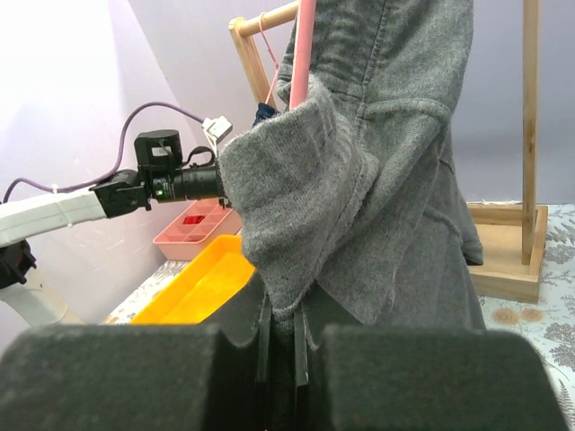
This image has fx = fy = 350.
Comparing the spot at pixel (x=46, y=297) with the spot at pixel (x=520, y=209), the nearer to the camera is the spot at pixel (x=46, y=297).
Along the camera's viewing axis, the spot at pixel (x=155, y=37) is 1.148 m out.
Between the spot at pixel (x=13, y=314) and the spot at pixel (x=172, y=263), the more distant from the lens is the spot at pixel (x=172, y=263).
From the viewpoint of this photo, the spot at pixel (x=264, y=156) is 0.095 m away.
Measured from the camera, the spot at pixel (x=65, y=131) is 0.967 m away.
Measured in 3D, the distance from the spot at pixel (x=264, y=156) to the spot at pixel (x=520, y=209) is 0.842 m.
